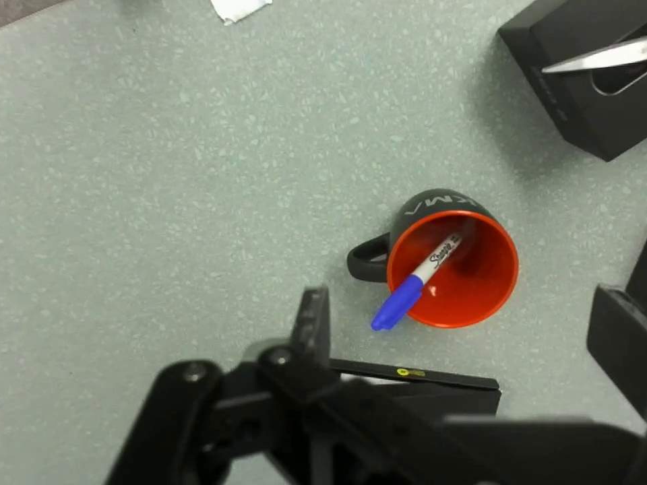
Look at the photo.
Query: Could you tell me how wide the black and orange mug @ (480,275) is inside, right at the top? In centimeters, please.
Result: 8.6cm.
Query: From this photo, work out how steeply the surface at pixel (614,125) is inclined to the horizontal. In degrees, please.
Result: 14°.
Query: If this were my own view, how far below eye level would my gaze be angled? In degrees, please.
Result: 68°.
